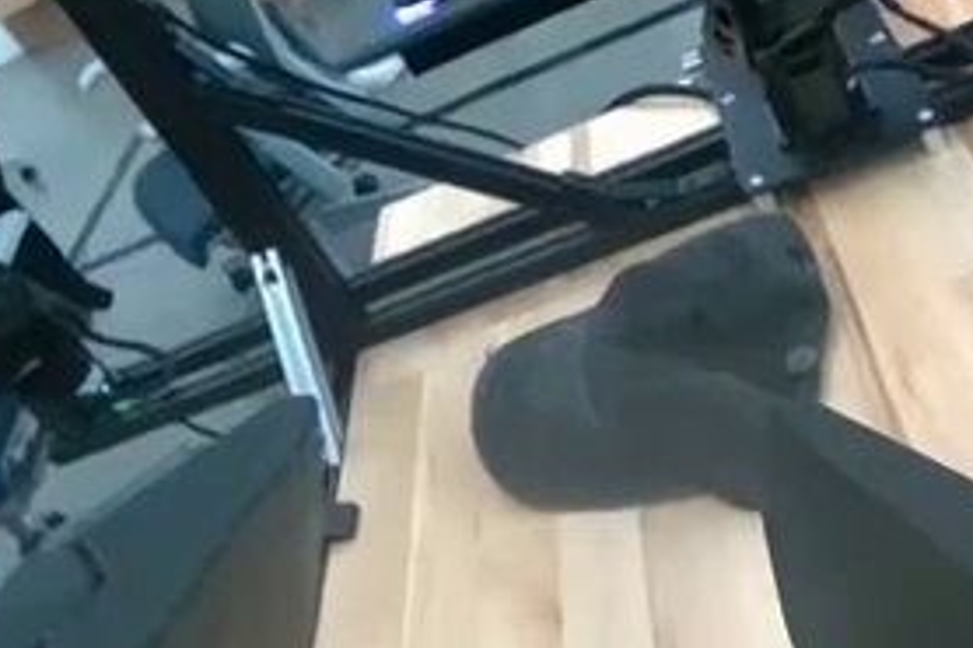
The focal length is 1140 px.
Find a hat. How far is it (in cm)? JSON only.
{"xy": [621, 401], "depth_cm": 60.4}
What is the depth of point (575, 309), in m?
0.745
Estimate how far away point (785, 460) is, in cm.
10.1
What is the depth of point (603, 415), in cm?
60.8
